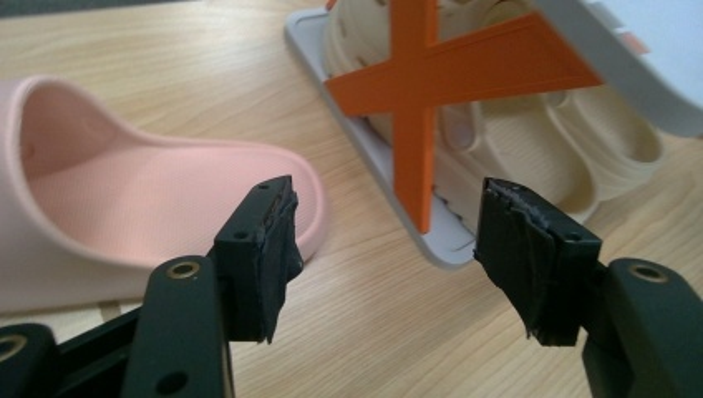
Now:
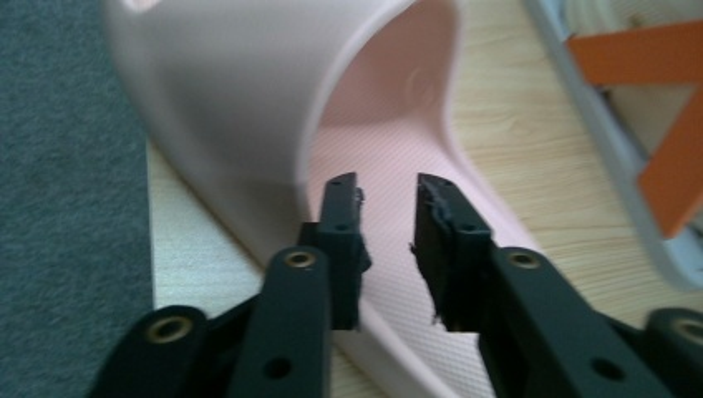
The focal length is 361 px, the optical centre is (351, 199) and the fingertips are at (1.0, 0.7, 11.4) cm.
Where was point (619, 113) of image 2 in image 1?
[380, 135]
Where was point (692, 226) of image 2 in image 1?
[452, 212]
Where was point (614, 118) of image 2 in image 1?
[375, 140]
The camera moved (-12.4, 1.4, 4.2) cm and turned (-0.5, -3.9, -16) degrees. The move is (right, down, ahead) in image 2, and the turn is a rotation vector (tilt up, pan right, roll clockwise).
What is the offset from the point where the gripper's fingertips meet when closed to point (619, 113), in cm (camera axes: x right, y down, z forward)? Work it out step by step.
In image 1: (380, 135)
Lens distortion: small
Without the rotation = (380, 135) rotated by (0.5, 3.9, 16) degrees = (422, 145)
Shift in x = 422 - 619 = -197 px
Pixels from centre = 422 - 351 = 71 px
Depth = (focal length * move right - pixels from centre * move ahead) / shift = (361 * (-12.4) - 71 * 4.2) / (-197) = (-4476.4 - 298.2) / (-197) = -4774.6 / (-197) = 24.2 cm
Right of the camera ≈ 18.1 cm
Down from the camera ≈ -5.8 cm
From the fingertips = (right, down, depth) - fingertips = (18.1, -5.8, 24.2) - (1.0, 0.7, 11.4) = (17.1, -6.5, 12.8) cm
Between the fingers? no
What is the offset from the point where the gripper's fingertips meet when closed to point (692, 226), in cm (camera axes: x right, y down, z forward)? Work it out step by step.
In image 1: (452, 212)
Lens distortion: small
Without the rotation = (452, 212) rotated by (0.5, 3.9, 16) degrees = (471, 240)
Shift in x = 471 - 692 = -221 px
Pixels from centre = 471 - 351 = 120 px
Depth = (focal length * move right - pixels from centre * move ahead) / shift = (361 * (-12.4) - 120 * 4.2) / (-221) = (-4476.4 - 504) / (-221) = -4980.4 / (-221) = 22.5 cm
Right of the camera = (x - centre x) * depth / focal length = (692 - 351) * 22.5 / 361 = 21.3 cm
Down from the camera = (y - centre y) * depth / focal length = (226 - 199) * 22.5 / 361 = 1.7 cm
From the fingertips = (right, down, depth) - fingertips = (21.3, 1.7, 22.5) - (1.0, 0.7, 11.4) = (20.3, 1.0, 11.1) cm
Between the fingers? no
